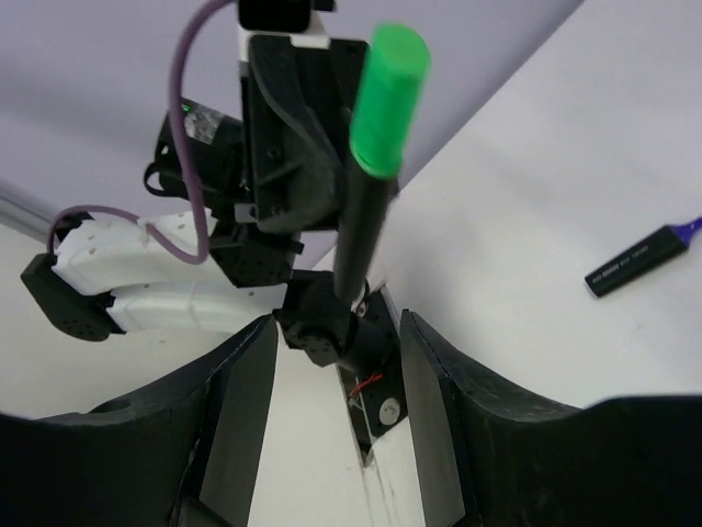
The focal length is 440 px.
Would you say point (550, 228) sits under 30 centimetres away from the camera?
No.

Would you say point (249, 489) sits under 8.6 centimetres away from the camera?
No.

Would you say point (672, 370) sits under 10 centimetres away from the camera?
No.

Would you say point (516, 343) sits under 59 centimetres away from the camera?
Yes.

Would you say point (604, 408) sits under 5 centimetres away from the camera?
Yes.

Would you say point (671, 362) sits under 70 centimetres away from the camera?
Yes.

